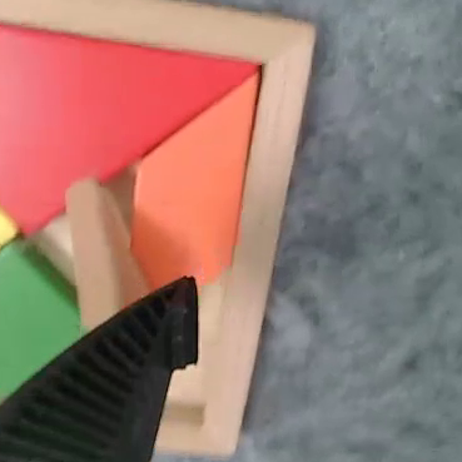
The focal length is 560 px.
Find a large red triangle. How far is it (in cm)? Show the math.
Position in the image: (39, 110)
Edge pixels: (10, 214), (39, 31)
Span in pixels = √((39 − 10)² + (214 − 31)²) = 185 px
Physical span ≈ 4.3 cm
Distance from the camera = focal length × physical span / span in pixels = 560 × 4.3 / 185 = 13.0 cm
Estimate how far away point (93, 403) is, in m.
0.089
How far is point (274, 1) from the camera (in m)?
0.131
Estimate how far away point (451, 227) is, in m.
0.150
